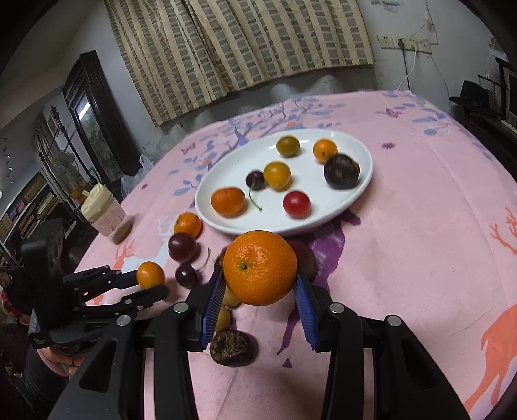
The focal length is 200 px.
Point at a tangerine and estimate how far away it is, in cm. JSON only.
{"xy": [259, 261], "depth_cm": 9.9}
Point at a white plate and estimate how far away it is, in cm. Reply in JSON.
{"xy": [329, 202], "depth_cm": 22.4}
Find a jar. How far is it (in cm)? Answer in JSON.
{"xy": [101, 209], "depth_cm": 30.0}
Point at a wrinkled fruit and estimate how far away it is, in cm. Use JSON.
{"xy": [342, 169], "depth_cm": 20.6}
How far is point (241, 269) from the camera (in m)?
0.10
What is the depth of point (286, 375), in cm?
11.5
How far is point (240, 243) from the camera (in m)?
0.11
